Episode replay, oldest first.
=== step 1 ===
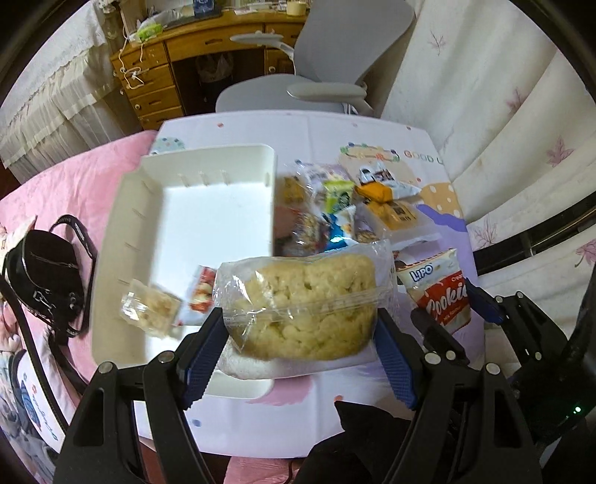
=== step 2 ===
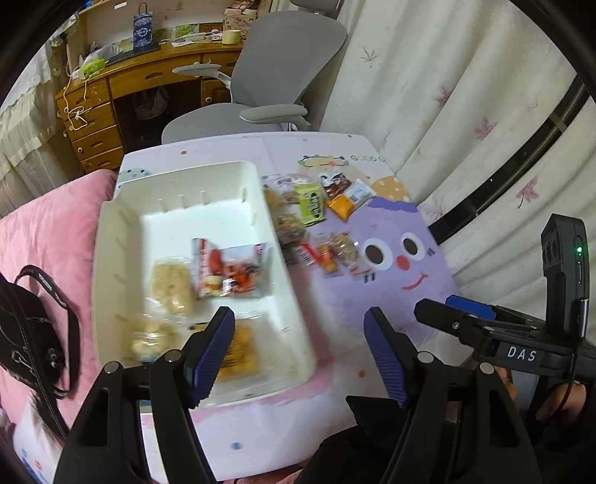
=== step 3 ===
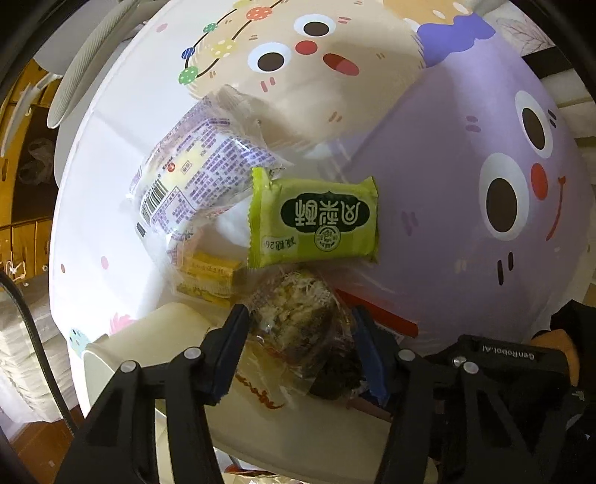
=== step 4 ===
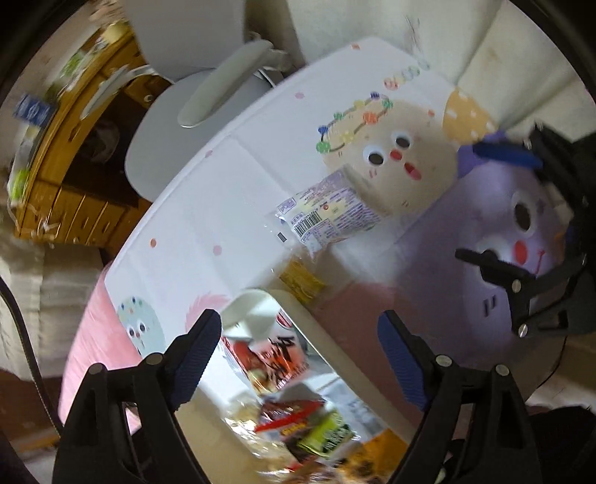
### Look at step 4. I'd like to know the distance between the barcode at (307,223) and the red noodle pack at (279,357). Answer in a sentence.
The barcode at (307,223) and the red noodle pack at (279,357) are 0.126 metres apart.

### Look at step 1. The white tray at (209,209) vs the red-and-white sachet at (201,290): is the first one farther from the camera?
yes

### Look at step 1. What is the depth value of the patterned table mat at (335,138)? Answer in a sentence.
Looking through the camera, the patterned table mat at (335,138) is about 0.425 metres away.

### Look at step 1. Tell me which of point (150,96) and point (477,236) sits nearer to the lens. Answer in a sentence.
Out of point (150,96) and point (477,236), closest to the camera is point (477,236).

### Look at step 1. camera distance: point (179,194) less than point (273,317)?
no

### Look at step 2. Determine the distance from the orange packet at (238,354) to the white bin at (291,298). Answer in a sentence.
In the real scene, the orange packet at (238,354) and the white bin at (291,298) are separated by 0.085 metres, point to point.

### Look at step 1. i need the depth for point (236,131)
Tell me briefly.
The camera depth at point (236,131) is 0.414 metres.

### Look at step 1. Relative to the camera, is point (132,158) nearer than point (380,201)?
no

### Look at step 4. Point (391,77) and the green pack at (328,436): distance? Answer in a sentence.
Measured in 3D, the distance from point (391,77) to the green pack at (328,436) is 0.476 metres.

